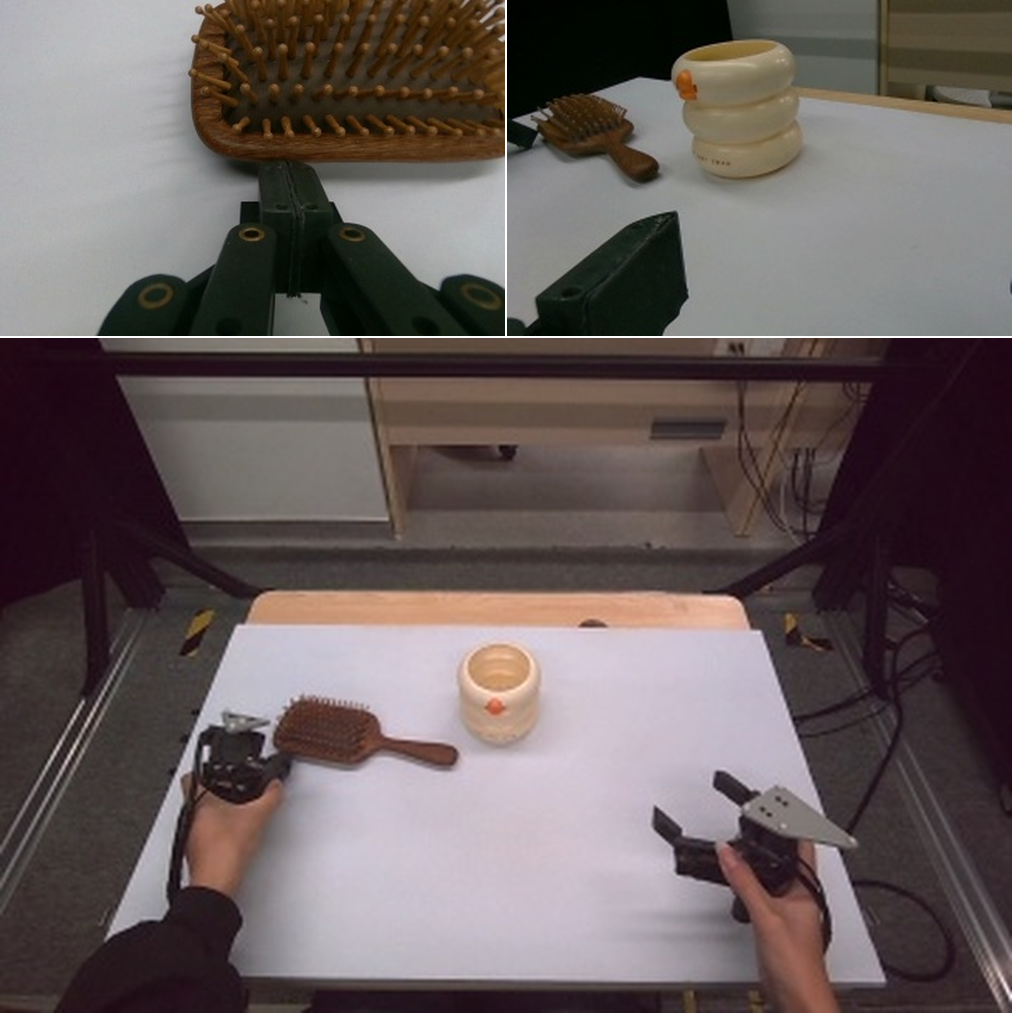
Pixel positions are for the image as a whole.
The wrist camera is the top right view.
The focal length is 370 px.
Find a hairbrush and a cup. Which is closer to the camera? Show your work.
Hairbrush: at (597, 129), depth: about 39.8 cm
Cup: at (737, 106), depth: about 28.9 cm
Comparison: 28.9 < 39.8
Answer: cup
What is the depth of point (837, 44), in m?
1.50
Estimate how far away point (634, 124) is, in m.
0.47
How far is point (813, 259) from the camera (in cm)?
23.4
